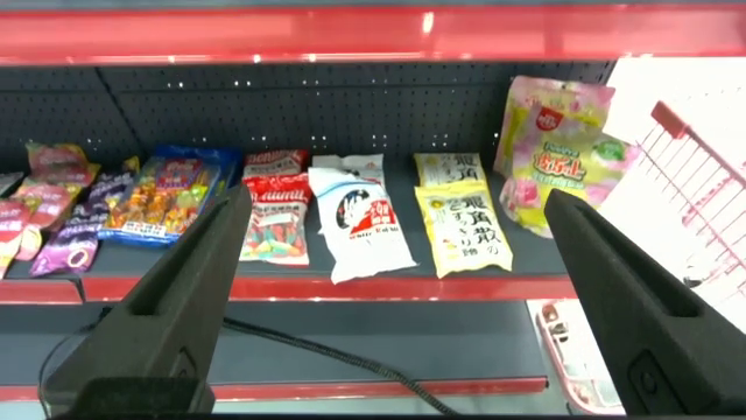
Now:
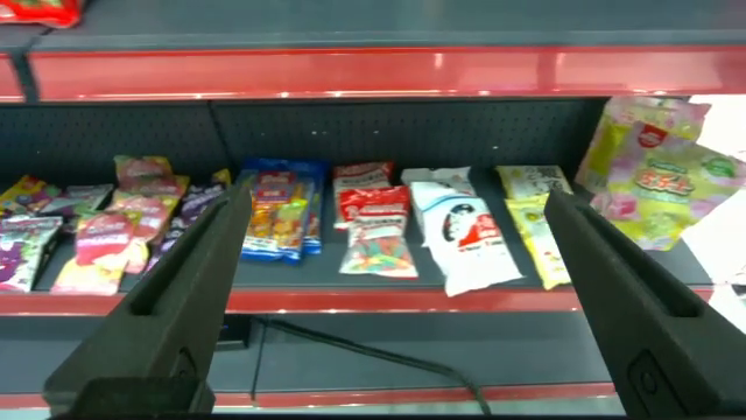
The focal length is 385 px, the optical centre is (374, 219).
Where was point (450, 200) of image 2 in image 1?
[346, 185]
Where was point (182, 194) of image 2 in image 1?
[90, 181]
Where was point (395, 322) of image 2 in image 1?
[328, 315]
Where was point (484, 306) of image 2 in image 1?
[376, 294]
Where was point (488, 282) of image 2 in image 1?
[376, 270]
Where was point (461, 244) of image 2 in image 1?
[353, 231]
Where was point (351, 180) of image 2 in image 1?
[260, 167]
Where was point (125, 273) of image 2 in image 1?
[14, 260]
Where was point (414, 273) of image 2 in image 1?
[305, 260]
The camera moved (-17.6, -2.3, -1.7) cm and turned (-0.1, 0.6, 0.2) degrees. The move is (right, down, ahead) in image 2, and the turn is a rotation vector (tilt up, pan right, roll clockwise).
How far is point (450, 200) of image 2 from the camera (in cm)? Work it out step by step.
In image 1: (346, 185)
Lens distortion: small
Corrected for the turn = (346, 185) rotated by (0.1, -0.6, -0.2) degrees = (342, 184)
Shift in x = 342 − 450 = -108 px
Pixels from centre = 342 − 374 = -32 px
Depth = (focal length × move right − pixels from centre × move ahead) ÷ shift = (385 × (-17.6) − (-32) × (-1.7)) ÷ (-108) = (-6776 − 54.4) ÷ (-108) = -6830.4 ÷ (-108) = 63.2 cm
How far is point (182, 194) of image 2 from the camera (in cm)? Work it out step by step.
In image 1: (90, 181)
Lens distortion: small
Corrected for the turn = (90, 181) rotated by (0.1, -0.6, -0.2) degrees = (84, 181)
Shift in x = 84 − 182 = -98 px
Pixels from centre = 84 − 374 = -290 px
Depth = (focal length × move right − pixels from centre × move ahead) ÷ shift = (385 × (-17.6) − (-290) × (-1.7)) ÷ (-98) = (-6776 − 493) ÷ (-98) = -7269 ÷ (-98) = 74.2 cm
